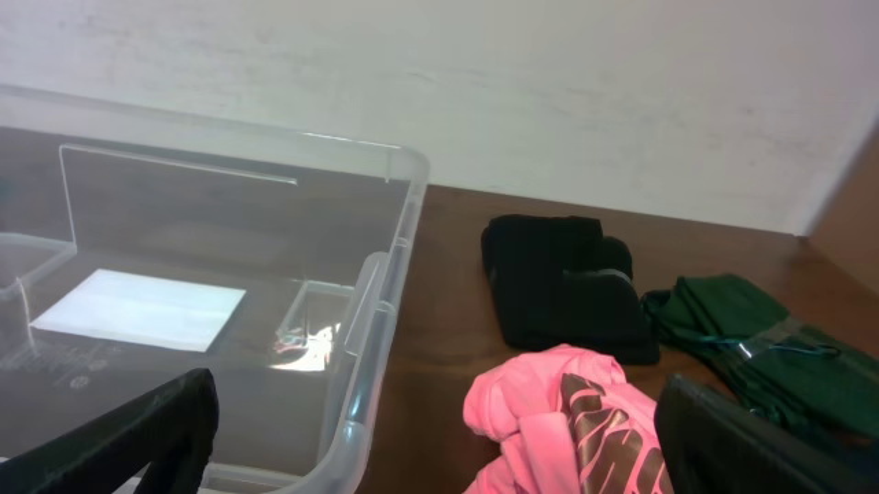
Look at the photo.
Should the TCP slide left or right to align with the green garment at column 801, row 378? Right.
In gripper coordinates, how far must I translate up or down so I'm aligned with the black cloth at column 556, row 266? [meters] For the arm to point straight at the black cloth at column 556, row 266, its up/down shift in the tool frame is 0.113 m down.
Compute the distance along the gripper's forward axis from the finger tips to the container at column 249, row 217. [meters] Something like 0.266 m.
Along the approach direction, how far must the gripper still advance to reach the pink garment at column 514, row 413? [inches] 4.7 in from the fingertips.
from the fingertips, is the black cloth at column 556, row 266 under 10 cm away no
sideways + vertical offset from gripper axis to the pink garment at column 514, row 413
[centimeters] Aligning the claw with the pink garment at column 514, row 413 in the gripper's own frame takes 4.4 cm right and 12.2 cm down.
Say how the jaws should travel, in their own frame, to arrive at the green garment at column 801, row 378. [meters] Move the gripper 0.257 m right, 0.144 m down and 0.175 m forward.
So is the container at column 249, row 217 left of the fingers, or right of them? Left, as far as I can tell.
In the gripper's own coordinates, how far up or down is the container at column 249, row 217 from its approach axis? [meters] The TCP, moving up or down in the gripper's frame to center on the container at column 249, row 217, needs to go 0.059 m down.
